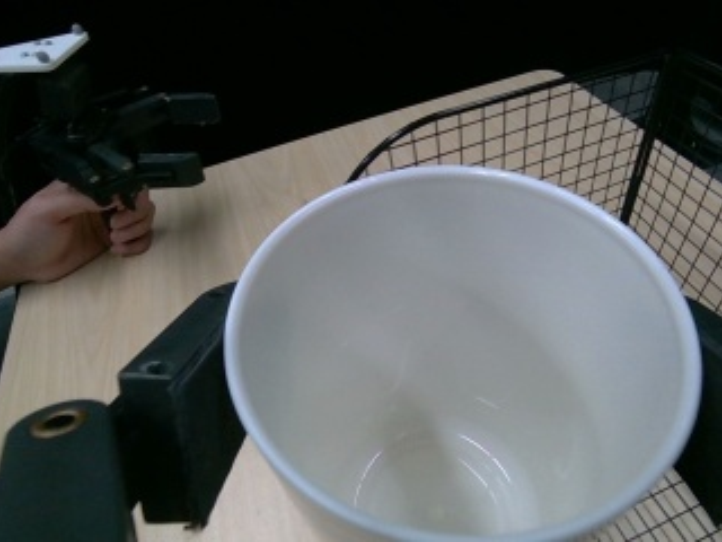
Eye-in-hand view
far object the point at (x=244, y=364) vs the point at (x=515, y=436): the point at (x=515, y=436)
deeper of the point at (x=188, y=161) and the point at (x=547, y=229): the point at (x=188, y=161)
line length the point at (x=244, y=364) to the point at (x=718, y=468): 6.8 cm
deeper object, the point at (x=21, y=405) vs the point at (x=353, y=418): the point at (x=21, y=405)
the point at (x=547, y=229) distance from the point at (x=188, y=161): 31.6 cm
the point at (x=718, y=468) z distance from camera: 6.5 cm
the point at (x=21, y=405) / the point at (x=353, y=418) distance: 35.2 cm
